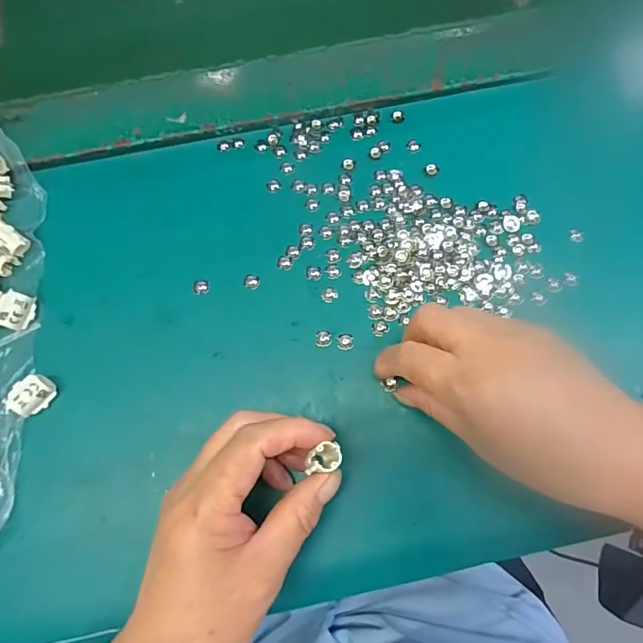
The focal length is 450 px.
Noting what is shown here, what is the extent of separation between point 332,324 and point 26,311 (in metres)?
0.191

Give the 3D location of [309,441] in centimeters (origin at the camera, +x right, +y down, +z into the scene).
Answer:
(-0.5, 5.8, 21.6)

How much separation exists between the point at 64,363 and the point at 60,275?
6.0cm

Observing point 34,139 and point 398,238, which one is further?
point 34,139

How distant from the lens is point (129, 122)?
0.324 metres

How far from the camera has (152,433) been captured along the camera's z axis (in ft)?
0.923

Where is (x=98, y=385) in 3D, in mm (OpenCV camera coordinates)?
(-137, 40, 285)

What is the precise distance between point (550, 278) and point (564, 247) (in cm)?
2.5

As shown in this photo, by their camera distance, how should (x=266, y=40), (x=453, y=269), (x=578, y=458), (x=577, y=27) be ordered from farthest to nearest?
1. (x=266, y=40)
2. (x=577, y=27)
3. (x=453, y=269)
4. (x=578, y=458)

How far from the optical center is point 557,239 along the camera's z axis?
0.289 meters

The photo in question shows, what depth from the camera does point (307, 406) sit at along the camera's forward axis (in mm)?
271

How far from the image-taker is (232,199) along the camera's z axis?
0.317 meters

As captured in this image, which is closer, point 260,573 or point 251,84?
point 260,573

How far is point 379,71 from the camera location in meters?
0.326

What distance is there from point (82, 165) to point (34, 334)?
4.77 inches

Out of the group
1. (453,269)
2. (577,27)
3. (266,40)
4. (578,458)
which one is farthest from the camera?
(266,40)

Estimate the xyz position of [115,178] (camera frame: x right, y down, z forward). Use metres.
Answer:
(-0.141, -0.099, 0.323)

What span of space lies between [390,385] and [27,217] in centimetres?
27.0

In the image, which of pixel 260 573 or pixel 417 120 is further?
pixel 417 120

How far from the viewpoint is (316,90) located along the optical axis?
325 millimetres

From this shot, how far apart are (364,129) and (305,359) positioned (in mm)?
172

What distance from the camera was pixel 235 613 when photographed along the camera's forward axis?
0.186 m

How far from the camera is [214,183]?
1.057 ft
